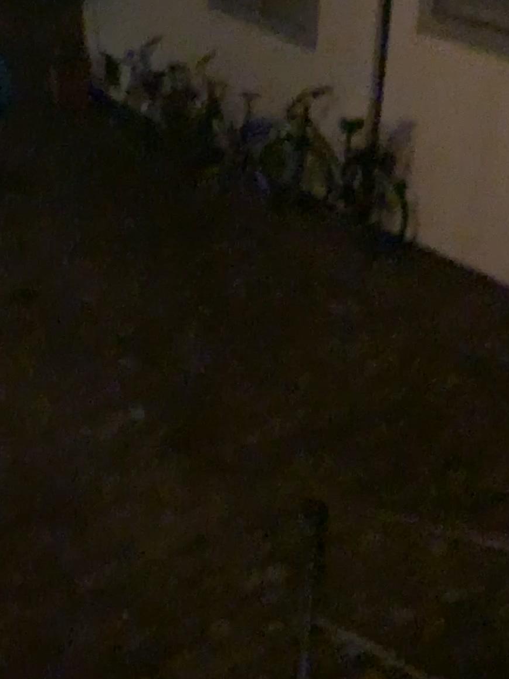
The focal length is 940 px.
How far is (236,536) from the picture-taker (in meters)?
4.01

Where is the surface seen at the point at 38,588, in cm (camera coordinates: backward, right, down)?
(-373, -86, 99)

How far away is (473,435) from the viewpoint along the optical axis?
4.68m

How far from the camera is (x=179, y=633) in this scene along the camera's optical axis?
11.5 ft

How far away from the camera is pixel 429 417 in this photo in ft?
15.9

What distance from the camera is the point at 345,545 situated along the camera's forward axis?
13.0 ft

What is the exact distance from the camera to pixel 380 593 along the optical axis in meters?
3.68

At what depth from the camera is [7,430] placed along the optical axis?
15.6 feet

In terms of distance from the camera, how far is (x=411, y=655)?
134 inches

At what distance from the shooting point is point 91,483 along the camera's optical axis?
438cm

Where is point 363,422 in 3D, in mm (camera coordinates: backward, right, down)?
(-4829, 559, 424)
